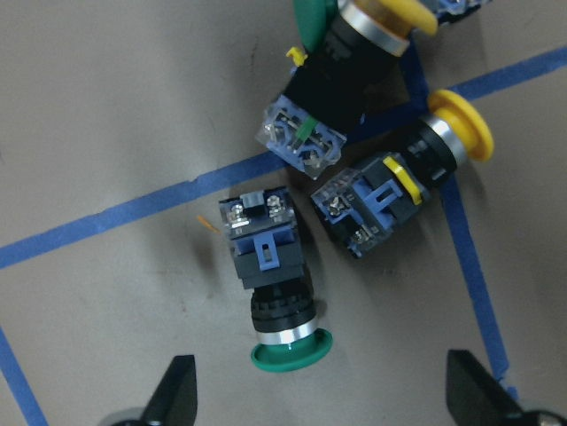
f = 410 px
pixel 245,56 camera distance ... 193 millimetres.
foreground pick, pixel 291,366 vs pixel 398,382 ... Pixel 291,366.
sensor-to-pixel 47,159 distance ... 196 millimetres.
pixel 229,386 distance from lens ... 215 millimetres.
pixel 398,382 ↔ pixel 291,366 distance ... 79 millimetres.
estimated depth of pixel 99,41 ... 190 millimetres.
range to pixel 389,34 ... 143 millimetres.
